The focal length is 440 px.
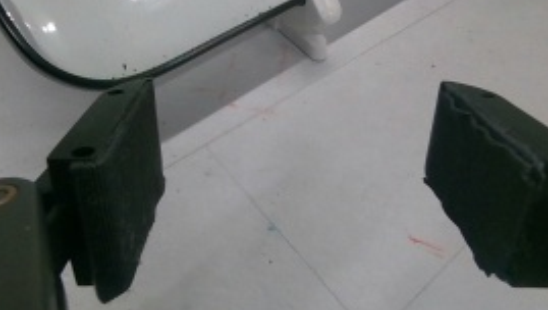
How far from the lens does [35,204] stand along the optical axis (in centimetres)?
7.4

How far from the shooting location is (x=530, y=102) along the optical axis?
21.3cm

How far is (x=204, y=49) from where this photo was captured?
0.534 ft

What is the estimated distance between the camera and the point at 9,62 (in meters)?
0.183

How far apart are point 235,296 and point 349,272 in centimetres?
4.0

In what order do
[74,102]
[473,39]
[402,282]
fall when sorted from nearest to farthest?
[402,282] → [74,102] → [473,39]

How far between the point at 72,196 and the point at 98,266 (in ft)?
0.047

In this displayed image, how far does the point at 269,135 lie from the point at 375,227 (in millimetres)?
55

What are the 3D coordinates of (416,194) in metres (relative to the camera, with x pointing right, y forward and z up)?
(0.056, 0.176, -0.016)

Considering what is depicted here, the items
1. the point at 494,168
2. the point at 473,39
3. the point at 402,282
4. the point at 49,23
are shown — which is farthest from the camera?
the point at 473,39

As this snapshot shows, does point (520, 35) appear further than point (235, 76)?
Yes

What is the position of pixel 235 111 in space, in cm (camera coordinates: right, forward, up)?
(-1.6, 18.5, 1.8)

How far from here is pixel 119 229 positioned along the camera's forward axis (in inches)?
3.27

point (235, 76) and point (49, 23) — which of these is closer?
point (49, 23)

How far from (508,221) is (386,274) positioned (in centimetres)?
7.8

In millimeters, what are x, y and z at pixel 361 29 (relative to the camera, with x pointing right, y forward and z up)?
(44, 225, 64)

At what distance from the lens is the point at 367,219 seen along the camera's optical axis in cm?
16.6

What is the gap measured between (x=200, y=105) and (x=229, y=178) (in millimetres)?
37

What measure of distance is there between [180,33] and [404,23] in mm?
129

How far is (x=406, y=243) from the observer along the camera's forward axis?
0.535 feet

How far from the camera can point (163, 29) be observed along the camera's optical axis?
0.153 meters

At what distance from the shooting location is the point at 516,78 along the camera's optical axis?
222 mm

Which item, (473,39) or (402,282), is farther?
(473,39)
